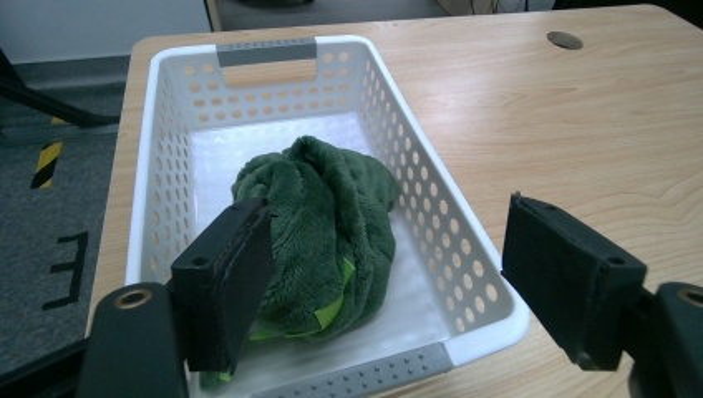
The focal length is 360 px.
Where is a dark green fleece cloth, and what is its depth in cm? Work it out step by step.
Pixel: (340, 179)
Endpoints: (307, 136), (337, 334)
Size in pixels = √((337 - 307)² + (334 - 136)²) = 200 px
True size ≈ 11.3 cm
Distance from the camera = focal length × true size / size in pixels = 360 × 11.3 / 200 = 20.3 cm
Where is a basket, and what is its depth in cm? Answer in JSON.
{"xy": [223, 118], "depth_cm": 32.0}
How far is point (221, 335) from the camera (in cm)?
6.8
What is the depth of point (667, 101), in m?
0.414
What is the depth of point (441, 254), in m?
0.226
